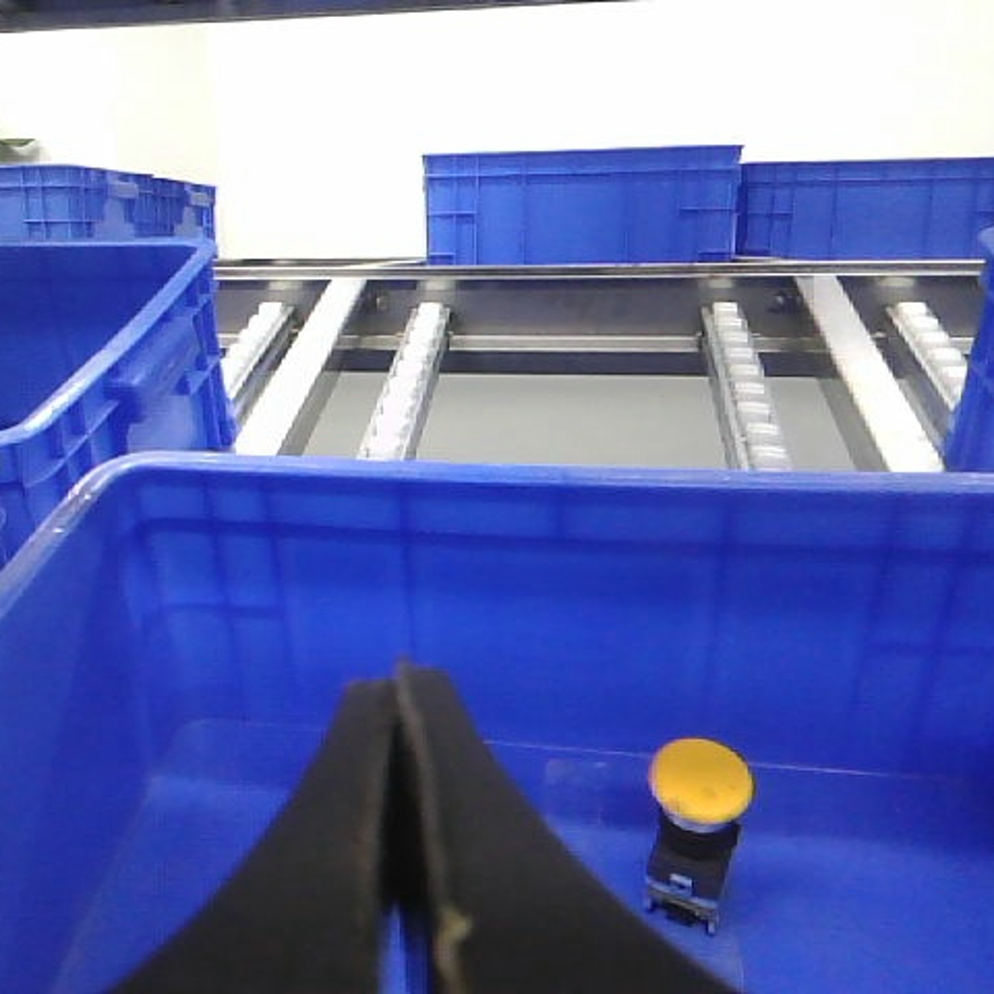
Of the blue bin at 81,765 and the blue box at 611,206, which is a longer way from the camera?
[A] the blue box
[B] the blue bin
A
